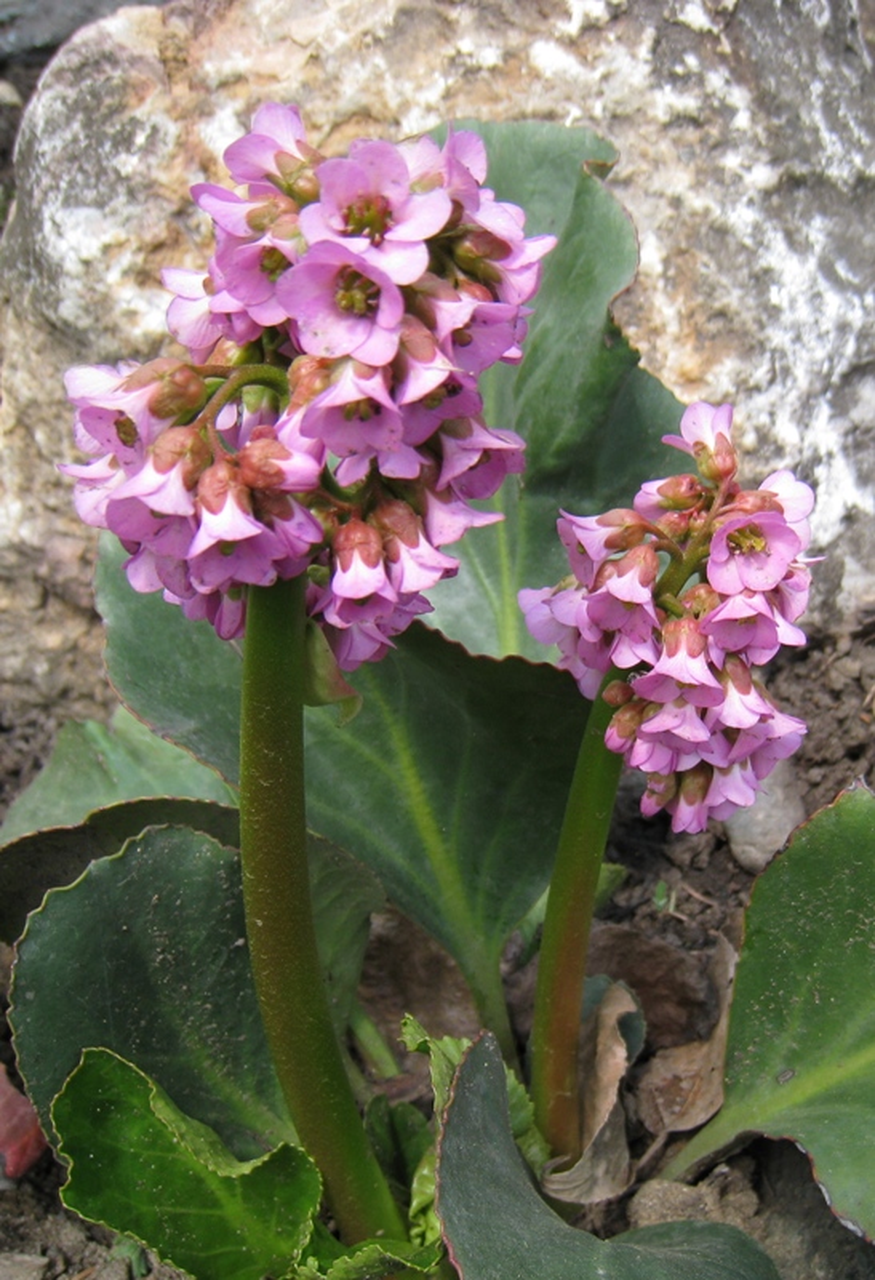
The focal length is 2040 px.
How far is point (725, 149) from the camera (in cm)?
82.7
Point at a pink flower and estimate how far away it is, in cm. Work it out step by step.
Location: (376, 210)
Endpoints: (319, 167), (427, 250)
Apparent size = sqrt((427 - 319)^2 + (250 - 167)^2) = 136 px
Real size: about 3.2 cm
Distance = focal length * real size / apparent size = 2040 * 3.2 / 136 = 48.0 cm
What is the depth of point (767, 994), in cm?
65.3
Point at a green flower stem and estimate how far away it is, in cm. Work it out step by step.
Location: (293, 914)
Endpoints: (250, 588), (346, 1240)
Apparent size = sqrt((346 - 250)^2 + (1240 - 588)^2) = 659 px
Real size: about 18.2 cm
Distance = focal length * real size / apparent size = 2040 * 18.2 / 659 = 56.3 cm
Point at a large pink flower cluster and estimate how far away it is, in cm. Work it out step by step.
Location: (320, 388)
Endpoints: (205, 613), (450, 133)
Apparent size = sqrt((450 - 205)^2 + (613 - 133)^2) = 539 px
Real size: about 13.0 cm
Distance = focal length * real size / apparent size = 2040 * 13.0 / 539 = 49.2 cm
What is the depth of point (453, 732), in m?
0.668
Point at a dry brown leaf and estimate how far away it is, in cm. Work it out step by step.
Location: (600, 1108)
Endpoints: (589, 1204), (616, 983)
Apparent size = sqrt((616 - 589)^2 + (1204 - 983)^2) = 223 px
Real size: about 7.2 cm
Distance = focal length * real size / apparent size = 2040 * 7.2 / 223 = 65.9 cm
